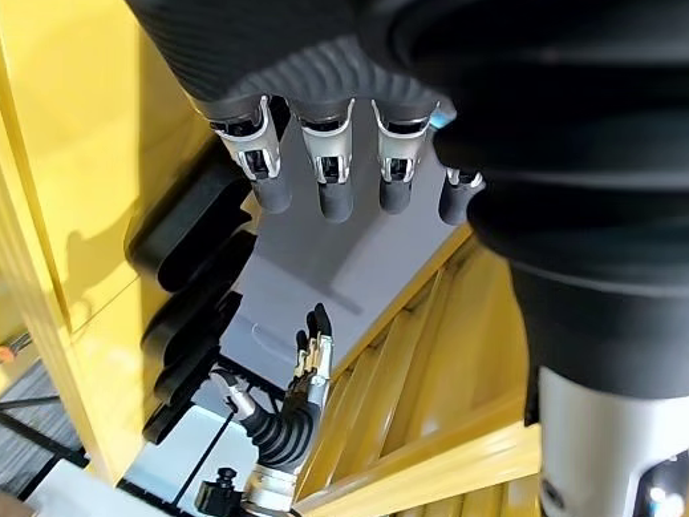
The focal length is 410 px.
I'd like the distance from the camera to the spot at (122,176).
33.4cm.

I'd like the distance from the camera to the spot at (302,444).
35.8cm.

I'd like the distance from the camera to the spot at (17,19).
19.9cm.

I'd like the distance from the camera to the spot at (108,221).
34.6cm.

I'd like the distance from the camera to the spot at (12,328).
88.0cm.

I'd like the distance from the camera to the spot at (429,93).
9.6cm.

